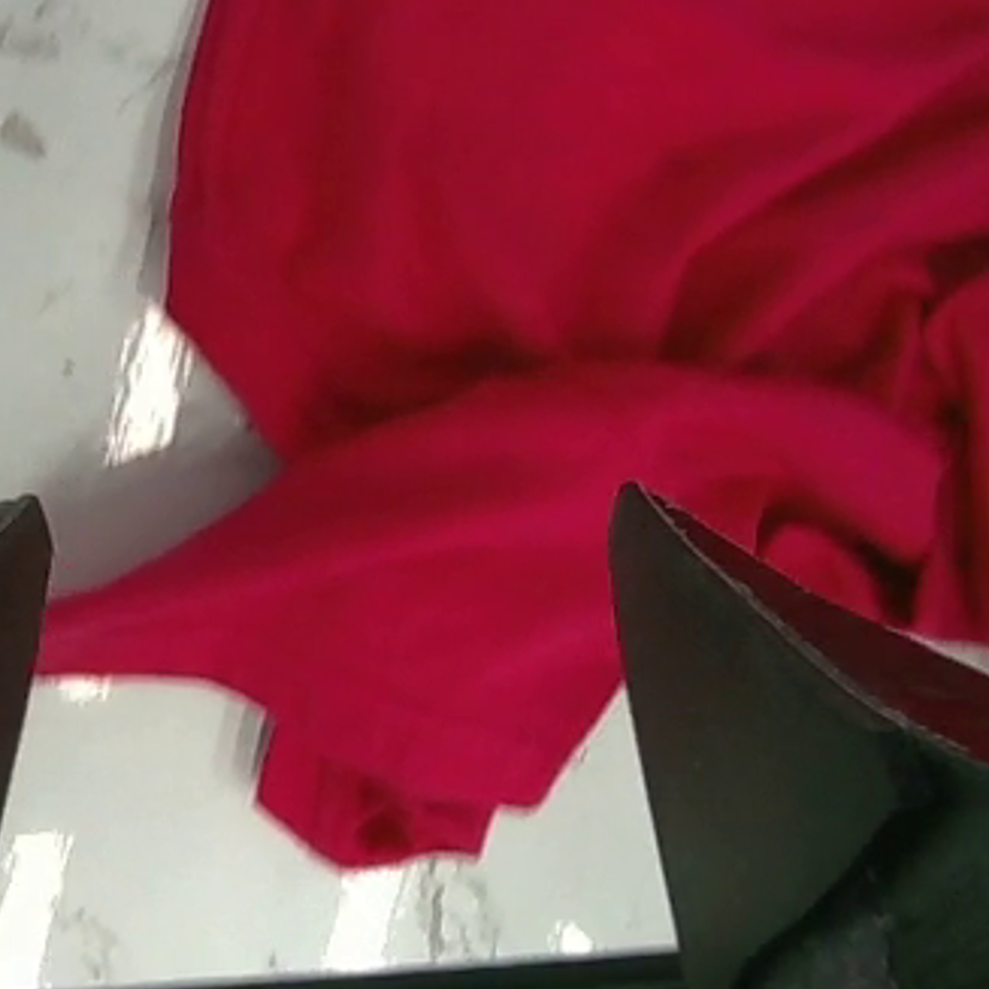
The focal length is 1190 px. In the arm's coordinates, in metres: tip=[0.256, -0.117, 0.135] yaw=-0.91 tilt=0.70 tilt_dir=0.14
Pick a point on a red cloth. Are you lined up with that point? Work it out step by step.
Red cloth: at (736, 58)
Going straight down, the gripper lands at: (106, 320)
Gap right in the picture ≈ 0.154 m
Gap up in the picture ≈ 0.055 m
Picture right, in the arm's axes = (cos(yaw), sin(yaw)) = (cos(-0.91), sin(-0.91)) = (0.614, -0.790)
Picture up, in the arm's axes = (-sin(yaw), cos(yaw)) = (0.790, 0.614)
Move = gap right × picture right + gap up × picture up = 0.154 × (0.614, -0.790) + 0.055 × (0.790, 0.614) = (0.138, -0.088) m
Goal = tip + move = (0.256, -0.117) + (0.138, -0.088) = (0.394, -0.205) m
Distance to move = √(0.138² + (-0.088)²) = 0.164 m
Lined up (within 0.02 m)? 0.164 ≥ 0.02, so no
